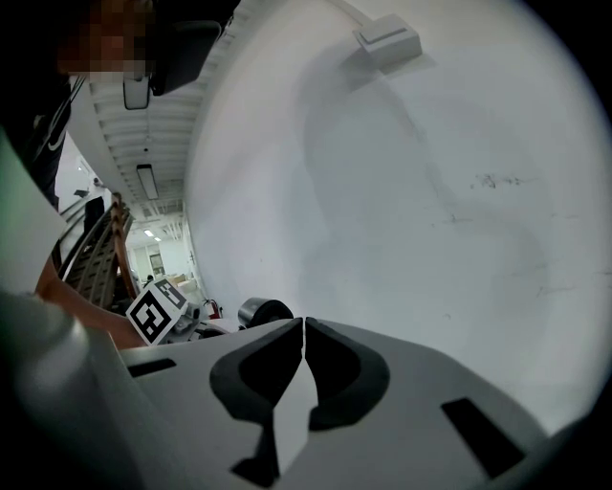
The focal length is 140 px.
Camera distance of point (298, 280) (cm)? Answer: Maybe 38.0 centimetres.
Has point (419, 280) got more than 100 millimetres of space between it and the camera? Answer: yes
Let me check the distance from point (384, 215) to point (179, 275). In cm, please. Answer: roughly 620.0 centimetres
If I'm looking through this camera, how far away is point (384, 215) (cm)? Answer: I'd estimate 20.3 centimetres.
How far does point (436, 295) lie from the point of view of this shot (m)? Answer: Depth: 0.165 metres.
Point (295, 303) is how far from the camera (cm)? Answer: Point (295, 303) sits about 41.6 centimetres away.
